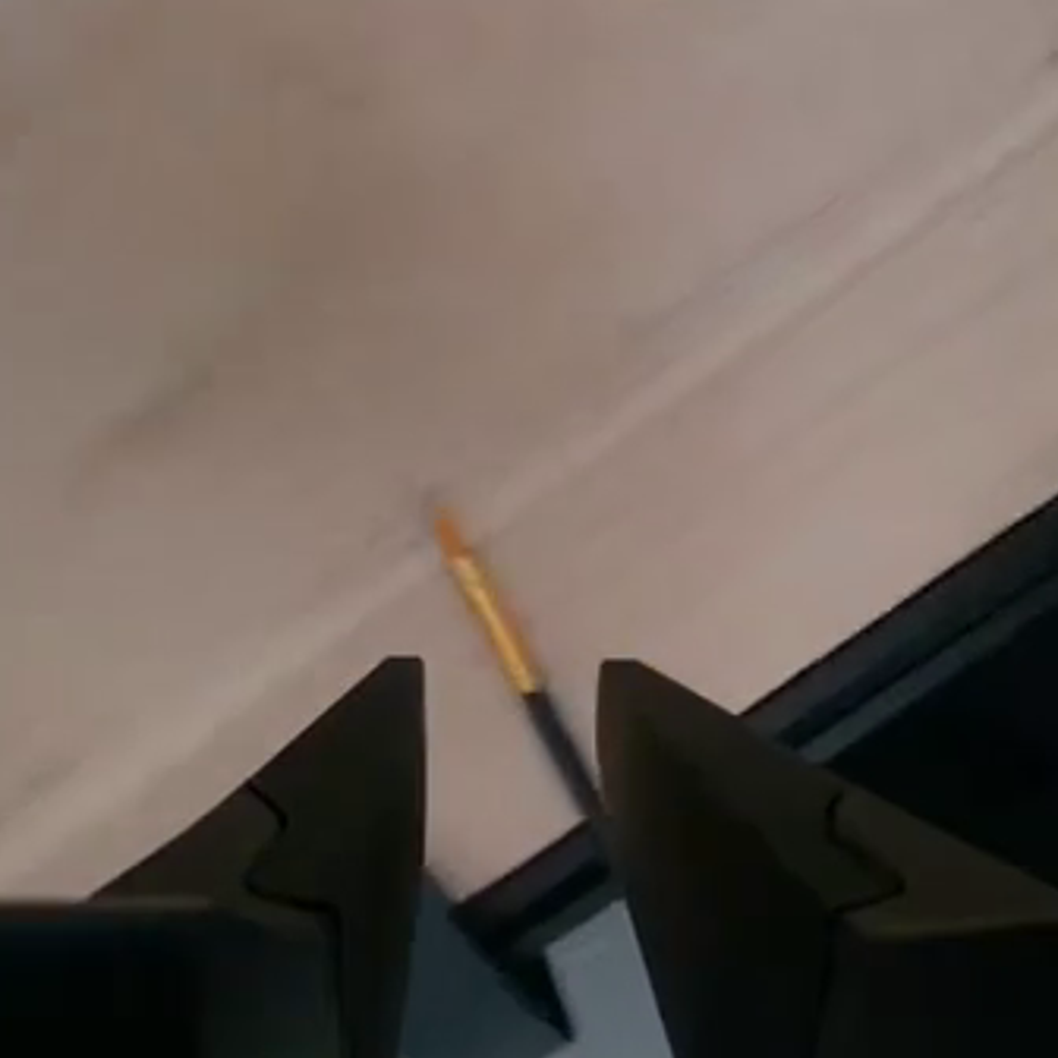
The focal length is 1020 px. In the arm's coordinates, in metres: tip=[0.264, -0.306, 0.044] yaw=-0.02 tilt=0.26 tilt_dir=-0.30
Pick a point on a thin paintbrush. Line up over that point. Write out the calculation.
Thin paintbrush: at (489, 615)
Spot straight below the gripper: (412, 535)
Error right in the image: about 0.011 m
Error up in the image: about -0.014 m
Image right, in the arm's axes = (cos(yaw), sin(yaw)) = (cos(-0.02), sin(-0.02)) = (1.000, -0.020)
Image up, in the arm's axes = (-sin(yaw), cos(yaw)) = (0.020, 1.000)
Move = error right * image right + error up * image up = 0.011 * (1.000, -0.020) + (-0.014) * (0.020, 1.000) = (0.011, -0.014) m
New position = tip + move = (0.264, -0.306) + (0.011, -0.014) = (0.275, -0.320) m
Length of the move = sqrt(0.011^2 + (-0.014)^2) = 0.018 m
Lined up already (within 0.02 m)? 0.018 < 0.02, so yes
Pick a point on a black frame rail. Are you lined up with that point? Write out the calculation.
Black frame rail: at (1046, 558)
Spot straight below the gripper: (412, 535)
Error right in the image: about 0.110 m
Error up in the image: about -0.013 m
Image right, in the arm's axes = (cos(yaw), sin(yaw)) = (cos(-0.02), sin(-0.02)) = (1.000, -0.020)
Image up, in the arm's axes = (-sin(yaw), cos(yaw)) = (0.020, 1.000)
Move = error right * image right + error up * image up = 0.110 * (1.000, -0.020) + (-0.013) * (0.020, 1.000) = (0.110, -0.015) m
New position = tip + move = (0.264, -0.306) + (0.110, -0.015) = (0.374, -0.321) m
Length of the move = sqrt(0.110^2 + (-0.015)^2) = 0.111 m
Lined up (within 0.02 m)? 0.111 >= 0.02, so no
